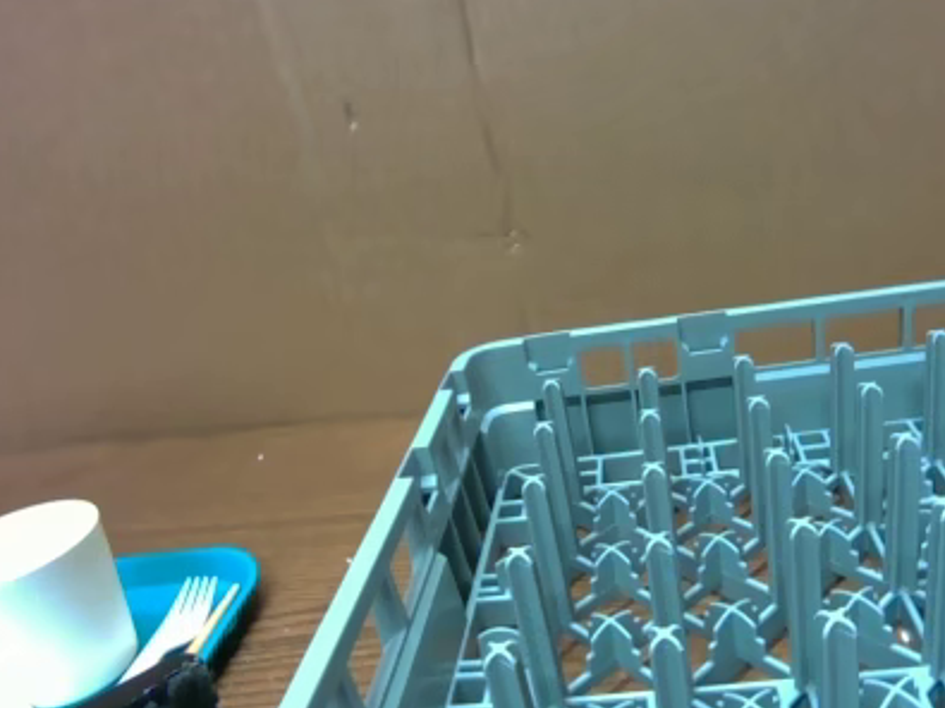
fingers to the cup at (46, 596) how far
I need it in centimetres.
approx 36 cm
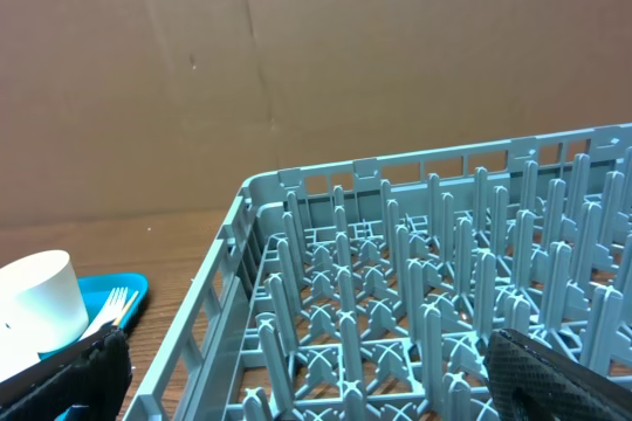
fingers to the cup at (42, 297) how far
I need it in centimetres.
approx 36 cm
